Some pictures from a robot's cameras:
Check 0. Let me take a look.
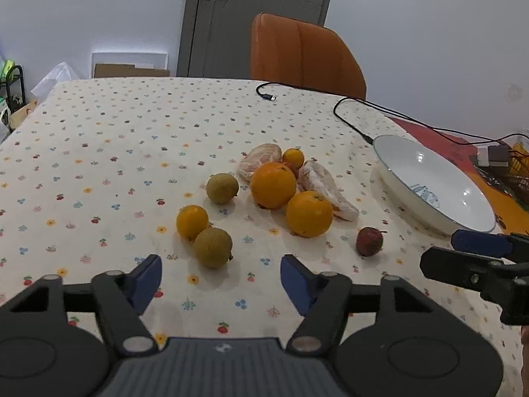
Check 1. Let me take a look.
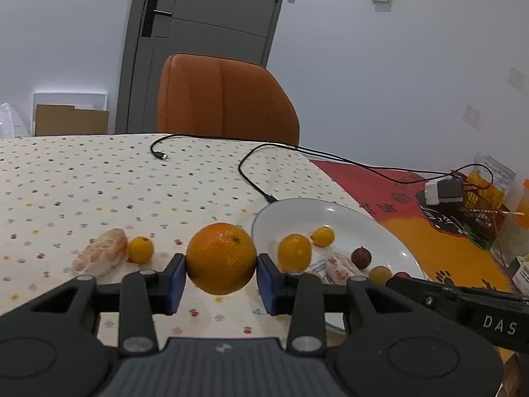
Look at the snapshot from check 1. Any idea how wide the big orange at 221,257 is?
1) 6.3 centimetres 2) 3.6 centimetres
2
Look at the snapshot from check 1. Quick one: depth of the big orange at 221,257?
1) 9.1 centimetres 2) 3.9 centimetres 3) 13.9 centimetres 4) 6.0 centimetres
3
